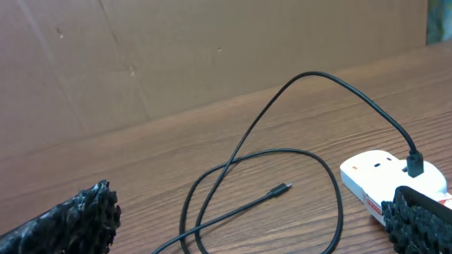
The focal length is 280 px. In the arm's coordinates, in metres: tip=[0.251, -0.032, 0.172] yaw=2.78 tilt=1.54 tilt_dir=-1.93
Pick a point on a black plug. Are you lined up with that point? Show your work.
Black plug: at (414, 164)
Spot straight below the gripper: below the image
Error right in the image ≈ 0.119 m
Error up in the image ≈ 0.132 m
Image right, in the arm's axes = (cos(yaw), sin(yaw)) = (cos(2.78), sin(2.78)) = (-0.935, 0.354)
Image up, in the arm's axes = (-sin(yaw), cos(yaw)) = (-0.354, -0.935)
Move = error right · image right + error up · image up = 0.119 · (-0.935, 0.354) + 0.132 · (-0.354, -0.935) = (-0.158, -0.081) m
Target = tip + move = (0.251, -0.032) + (-0.158, -0.081) = (0.093, -0.113) m
Length of the move = √((-0.158)² + (-0.081)²) = 0.178 m
Lined up (within 0.02 m)? 0.178 ≥ 0.02, so no
